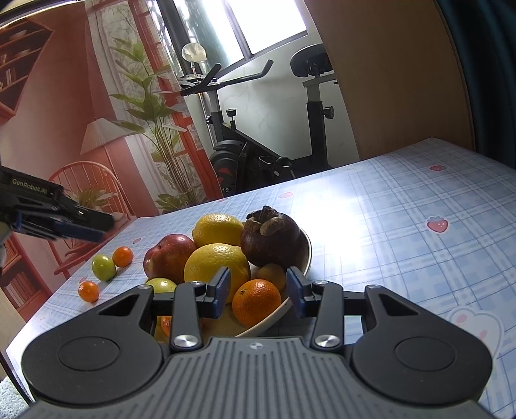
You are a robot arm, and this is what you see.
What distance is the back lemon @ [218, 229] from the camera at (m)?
0.267 m
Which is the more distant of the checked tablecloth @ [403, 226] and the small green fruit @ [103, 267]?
the small green fruit
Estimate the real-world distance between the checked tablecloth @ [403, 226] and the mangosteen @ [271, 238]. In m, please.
0.142 m
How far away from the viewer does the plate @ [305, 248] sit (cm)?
21.3 cm
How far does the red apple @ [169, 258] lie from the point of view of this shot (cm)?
23.5 cm
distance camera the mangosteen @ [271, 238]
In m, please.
0.211 m
